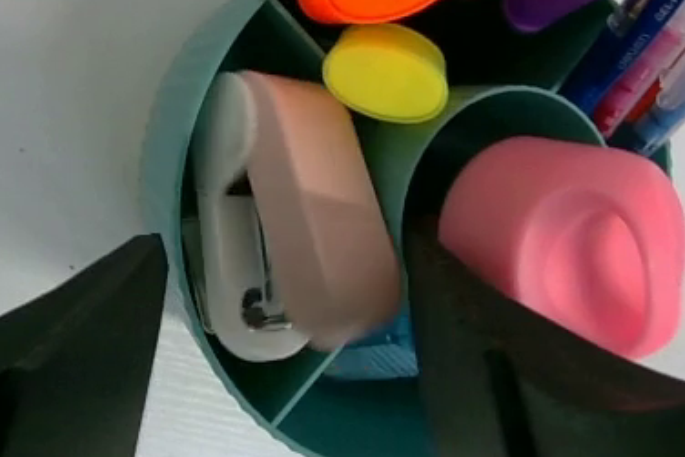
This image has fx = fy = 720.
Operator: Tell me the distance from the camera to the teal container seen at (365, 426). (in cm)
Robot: ~20.5cm
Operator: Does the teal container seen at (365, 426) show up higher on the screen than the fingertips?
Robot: no
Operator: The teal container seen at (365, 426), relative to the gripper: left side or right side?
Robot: right
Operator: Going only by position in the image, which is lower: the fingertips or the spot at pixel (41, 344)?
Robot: the spot at pixel (41, 344)
